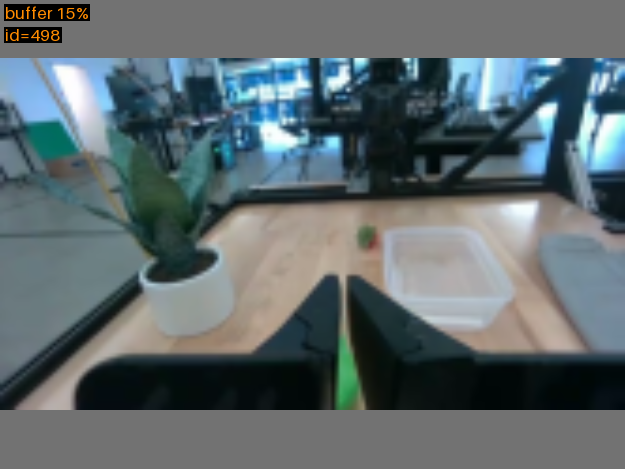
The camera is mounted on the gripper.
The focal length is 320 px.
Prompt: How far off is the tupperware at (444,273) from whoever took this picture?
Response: 0.437m

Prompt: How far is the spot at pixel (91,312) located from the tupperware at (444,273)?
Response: 0.476m

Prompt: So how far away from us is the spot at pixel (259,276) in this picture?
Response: 0.493m

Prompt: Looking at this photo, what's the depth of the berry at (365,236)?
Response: 0.531m

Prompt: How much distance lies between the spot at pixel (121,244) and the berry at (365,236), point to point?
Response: 3.221m

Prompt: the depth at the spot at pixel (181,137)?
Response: 4.605m

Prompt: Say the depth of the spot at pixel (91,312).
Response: 0.409m

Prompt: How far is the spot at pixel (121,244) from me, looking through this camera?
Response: 3.072m

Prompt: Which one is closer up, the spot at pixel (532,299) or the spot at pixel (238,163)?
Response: the spot at pixel (532,299)

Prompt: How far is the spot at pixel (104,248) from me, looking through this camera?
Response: 3.039m

